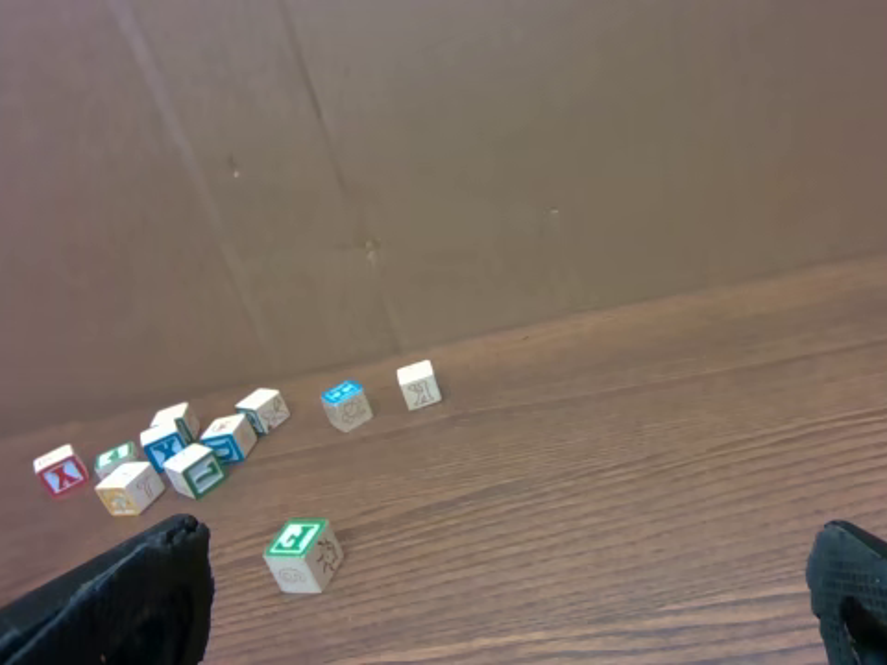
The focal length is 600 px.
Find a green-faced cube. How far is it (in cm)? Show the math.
Location: (193, 470)
Edges: (182, 452), (208, 492)
Size in the image = sqrt((208 - 182)^2 + (492 - 452)^2) = 48 px
Real size ≈ 3.9 cm
Depth = focal length * real size / size in the image = 600 * 3.9 / 48 = 48.8 cm
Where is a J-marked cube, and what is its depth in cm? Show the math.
Location: (303, 555)
Edges: (265, 556), (342, 556)
Size in the image = 342 - 265 = 77 px
Real size ≈ 4.5 cm
Depth = focal length * real size / size in the image = 600 * 4.5 / 77 = 35.1 cm
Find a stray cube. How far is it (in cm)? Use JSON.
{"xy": [346, 403], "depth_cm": 51.0}
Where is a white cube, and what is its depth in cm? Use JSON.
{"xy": [414, 375], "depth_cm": 51.7}
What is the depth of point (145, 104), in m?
0.55
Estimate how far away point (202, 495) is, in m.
0.48
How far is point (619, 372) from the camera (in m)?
0.51
